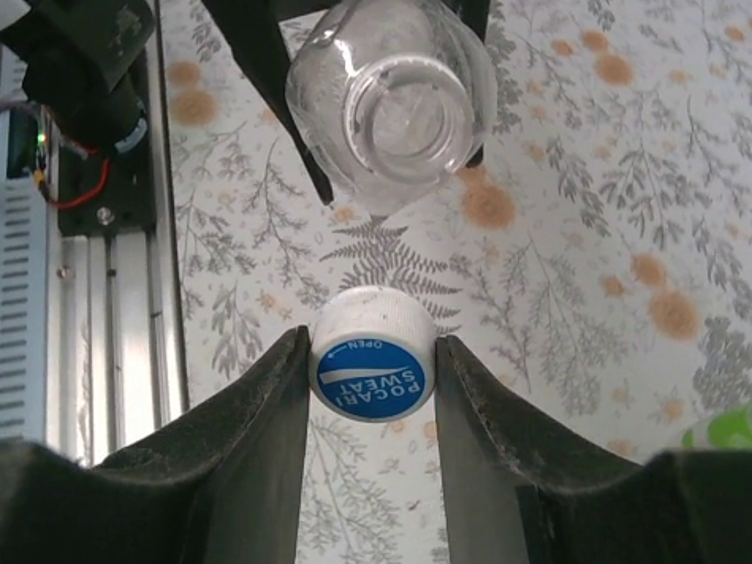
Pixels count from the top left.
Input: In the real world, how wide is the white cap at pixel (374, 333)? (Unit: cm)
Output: Around 2.6 cm
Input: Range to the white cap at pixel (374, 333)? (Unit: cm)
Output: Around 13.2 cm
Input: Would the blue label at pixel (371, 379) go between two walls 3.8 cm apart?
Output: Yes
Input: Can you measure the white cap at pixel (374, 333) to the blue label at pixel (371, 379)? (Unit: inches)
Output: Around 0.5 in
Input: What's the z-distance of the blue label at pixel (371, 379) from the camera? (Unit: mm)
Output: Around 137 mm
